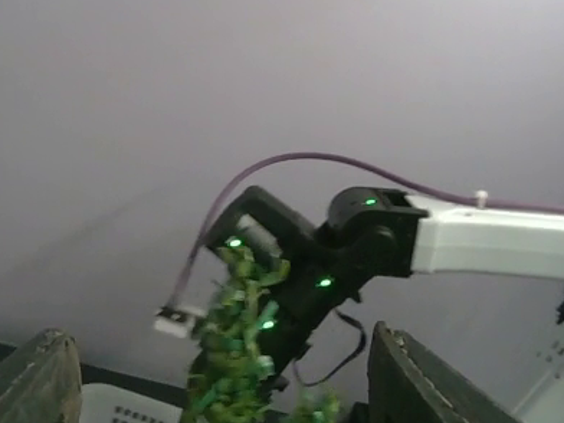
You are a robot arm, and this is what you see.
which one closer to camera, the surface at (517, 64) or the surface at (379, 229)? the surface at (379, 229)
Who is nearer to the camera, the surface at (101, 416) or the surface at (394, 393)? the surface at (394, 393)
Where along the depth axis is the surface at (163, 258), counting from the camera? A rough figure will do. 34 in
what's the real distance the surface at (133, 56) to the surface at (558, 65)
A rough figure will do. 23 in
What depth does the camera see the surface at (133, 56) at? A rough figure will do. 30 in
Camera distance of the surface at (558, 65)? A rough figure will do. 30 in
